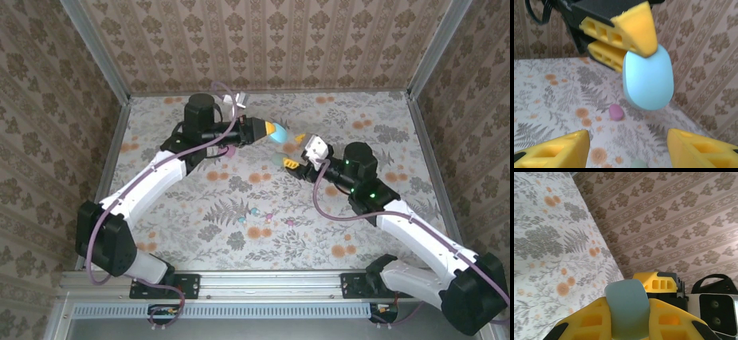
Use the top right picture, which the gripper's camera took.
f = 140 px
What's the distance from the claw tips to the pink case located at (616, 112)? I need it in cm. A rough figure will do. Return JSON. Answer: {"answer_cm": 36}
